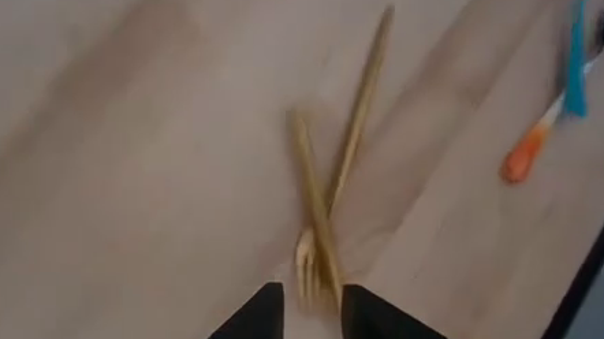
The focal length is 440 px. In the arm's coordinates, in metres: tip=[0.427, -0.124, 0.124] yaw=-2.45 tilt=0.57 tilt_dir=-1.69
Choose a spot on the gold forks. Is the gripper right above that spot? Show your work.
Gold forks: pixel (321, 209)
Going straight down, the gripper lands at: (195, 275)
Gap right in the image ≈ 0.069 m
Gap up in the image ≈ 0.034 m
Image right, in the arm's axes = (cos(yaw), sin(yaw)) = (cos(-2.45), sin(-2.45)) = (-0.770, -0.638)
Image up, in the arm's axes = (-sin(yaw), cos(yaw)) = (0.638, -0.770)
Move = gap right × image right + gap up × image up = 0.069 × (-0.770, -0.638) + 0.034 × (0.638, -0.770) = (-0.031, -0.070) m
New position = tip + move = (0.427, -0.124) + (-0.031, -0.070) = (0.396, -0.194) m
Distance to move = √((-0.031)² + (-0.070)²) = 0.077 m
Lined up (within 0.02 m)? 0.077 ≥ 0.02, so no
